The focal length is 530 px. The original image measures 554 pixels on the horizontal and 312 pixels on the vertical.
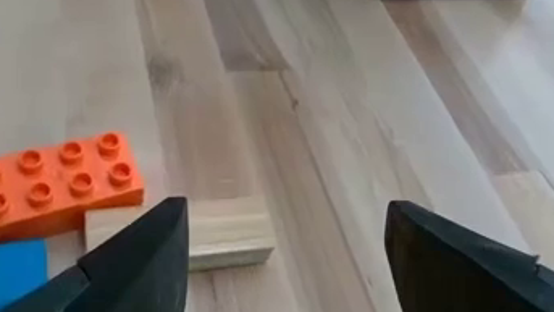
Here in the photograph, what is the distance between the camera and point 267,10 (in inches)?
13.25

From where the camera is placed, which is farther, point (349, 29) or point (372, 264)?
point (349, 29)

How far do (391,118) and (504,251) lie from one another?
229 mm

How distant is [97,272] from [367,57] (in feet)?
0.935

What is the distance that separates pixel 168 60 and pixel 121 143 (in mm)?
86

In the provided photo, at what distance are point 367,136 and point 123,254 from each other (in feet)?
0.746

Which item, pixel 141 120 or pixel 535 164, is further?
pixel 535 164

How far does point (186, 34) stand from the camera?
303 mm

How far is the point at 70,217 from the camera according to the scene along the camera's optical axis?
0.204 meters

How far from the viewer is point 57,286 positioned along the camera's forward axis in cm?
6.8

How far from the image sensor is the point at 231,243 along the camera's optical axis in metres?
0.214

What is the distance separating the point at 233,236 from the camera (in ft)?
0.708

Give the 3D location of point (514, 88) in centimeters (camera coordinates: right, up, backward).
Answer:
(15.6, 4.5, -35.5)

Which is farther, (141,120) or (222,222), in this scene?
(141,120)

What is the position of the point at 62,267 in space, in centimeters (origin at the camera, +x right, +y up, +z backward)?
(-8.5, -4.4, -20.3)

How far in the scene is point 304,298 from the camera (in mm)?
225

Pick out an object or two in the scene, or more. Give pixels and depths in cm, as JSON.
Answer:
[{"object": "orange flat block", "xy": [55, 180], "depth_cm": 20.3}, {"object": "tan bar", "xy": [209, 230], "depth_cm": 21.5}]

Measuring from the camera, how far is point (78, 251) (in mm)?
209
